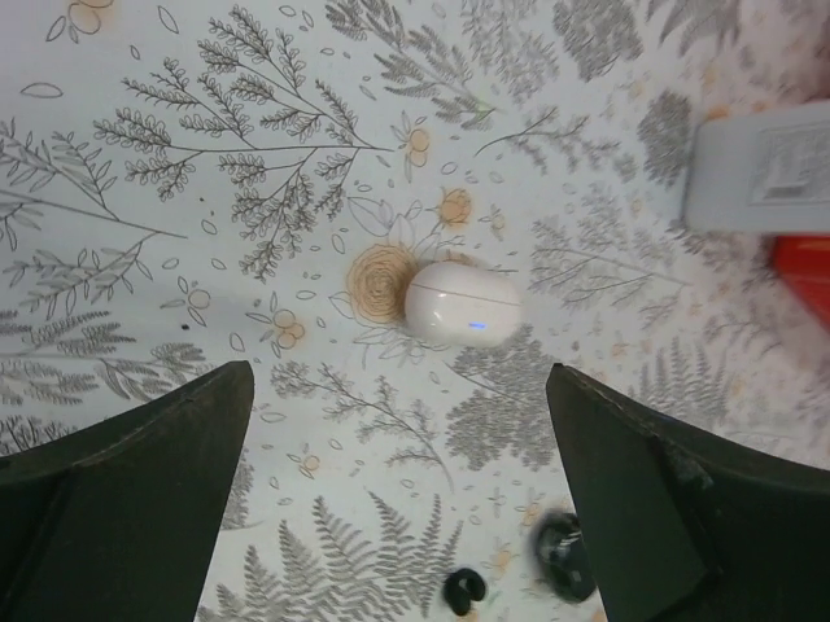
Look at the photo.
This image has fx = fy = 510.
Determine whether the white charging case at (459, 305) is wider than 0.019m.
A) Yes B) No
A
